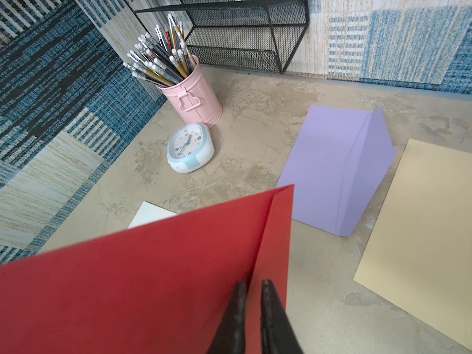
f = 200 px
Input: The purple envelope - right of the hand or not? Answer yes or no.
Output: Yes.
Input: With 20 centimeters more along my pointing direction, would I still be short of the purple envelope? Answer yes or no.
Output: Yes.
